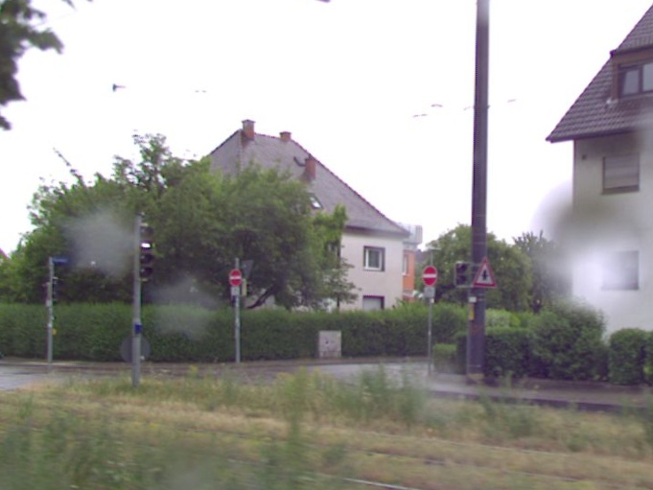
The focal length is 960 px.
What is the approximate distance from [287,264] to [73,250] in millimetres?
8674

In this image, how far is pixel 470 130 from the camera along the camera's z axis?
2380cm

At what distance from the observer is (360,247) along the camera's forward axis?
56130 millimetres

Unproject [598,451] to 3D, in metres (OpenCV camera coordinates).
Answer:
(3.23, 2.37, 10.93)

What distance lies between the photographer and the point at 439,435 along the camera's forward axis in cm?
1273

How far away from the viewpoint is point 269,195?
38.3 metres

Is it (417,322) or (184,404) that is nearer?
(184,404)

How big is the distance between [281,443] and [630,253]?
17601mm

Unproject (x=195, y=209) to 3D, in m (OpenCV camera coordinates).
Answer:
(-4.69, -1.23, 35.88)

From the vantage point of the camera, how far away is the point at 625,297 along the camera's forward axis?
26.5m

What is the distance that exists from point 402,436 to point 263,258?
26067 mm

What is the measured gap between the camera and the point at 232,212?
3623 cm

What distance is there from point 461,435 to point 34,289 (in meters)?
31.5

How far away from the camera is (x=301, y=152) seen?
59.8m

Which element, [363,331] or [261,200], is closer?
[261,200]

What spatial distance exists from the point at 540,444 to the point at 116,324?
26598 mm

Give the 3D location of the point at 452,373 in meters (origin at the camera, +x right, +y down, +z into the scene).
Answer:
(3.40, 3.37, 25.40)

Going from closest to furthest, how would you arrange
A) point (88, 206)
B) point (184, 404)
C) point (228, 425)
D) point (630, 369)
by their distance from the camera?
point (228, 425) < point (184, 404) < point (630, 369) < point (88, 206)

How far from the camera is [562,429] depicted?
1208 centimetres

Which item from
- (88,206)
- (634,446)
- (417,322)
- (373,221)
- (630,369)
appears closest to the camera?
(634,446)

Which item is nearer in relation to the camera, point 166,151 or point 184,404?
point 184,404

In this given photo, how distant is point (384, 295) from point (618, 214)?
31.1 m

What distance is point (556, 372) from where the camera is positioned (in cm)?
2260
